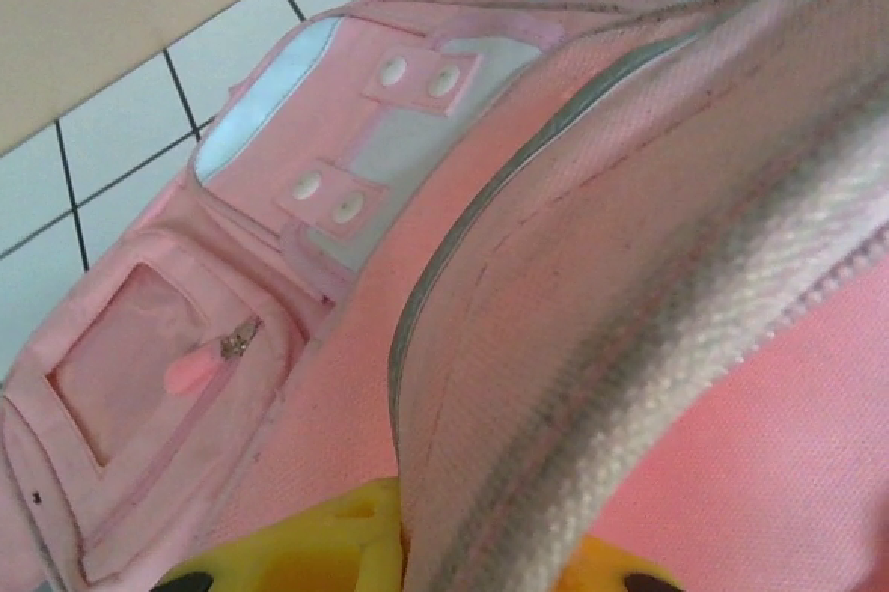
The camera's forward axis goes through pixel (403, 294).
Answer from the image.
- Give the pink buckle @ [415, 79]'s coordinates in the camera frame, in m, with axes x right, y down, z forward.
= 0.005, -0.089, 0.245
